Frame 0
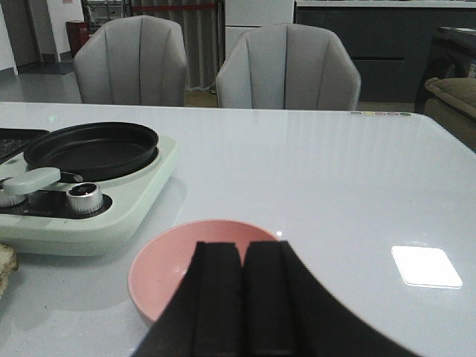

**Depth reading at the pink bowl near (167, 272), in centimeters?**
33.7

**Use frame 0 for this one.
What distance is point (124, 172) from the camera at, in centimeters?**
44.5

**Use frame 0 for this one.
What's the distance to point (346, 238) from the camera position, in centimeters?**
43.2

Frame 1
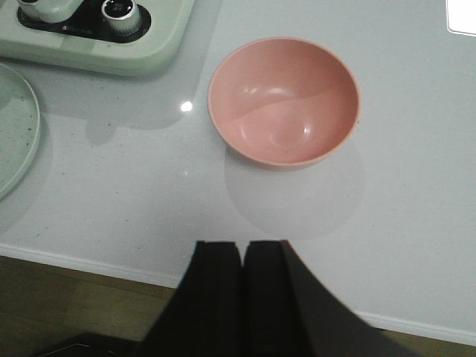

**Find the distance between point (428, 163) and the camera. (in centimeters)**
36.1

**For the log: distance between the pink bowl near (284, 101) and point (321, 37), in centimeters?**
11.4

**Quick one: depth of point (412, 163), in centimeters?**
36.1

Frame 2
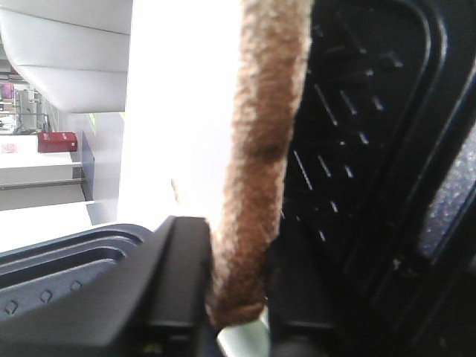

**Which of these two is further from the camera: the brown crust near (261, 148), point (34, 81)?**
point (34, 81)

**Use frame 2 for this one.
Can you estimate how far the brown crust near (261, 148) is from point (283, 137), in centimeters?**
0.6

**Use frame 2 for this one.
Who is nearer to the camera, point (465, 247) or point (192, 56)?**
point (465, 247)

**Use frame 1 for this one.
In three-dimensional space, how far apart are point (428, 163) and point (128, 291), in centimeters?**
88.1

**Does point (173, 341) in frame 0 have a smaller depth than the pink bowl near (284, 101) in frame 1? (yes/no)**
Yes

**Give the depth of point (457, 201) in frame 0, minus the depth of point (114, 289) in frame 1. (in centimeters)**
-52.4

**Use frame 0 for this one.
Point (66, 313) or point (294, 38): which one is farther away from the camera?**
point (294, 38)

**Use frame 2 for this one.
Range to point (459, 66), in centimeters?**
8.5

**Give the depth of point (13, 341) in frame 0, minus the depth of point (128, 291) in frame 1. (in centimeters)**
-70.9

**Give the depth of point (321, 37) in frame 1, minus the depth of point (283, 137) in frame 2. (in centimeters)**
34.1

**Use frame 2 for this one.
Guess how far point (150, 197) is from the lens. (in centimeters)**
47.1

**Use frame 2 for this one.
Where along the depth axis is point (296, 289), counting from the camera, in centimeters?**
8.1

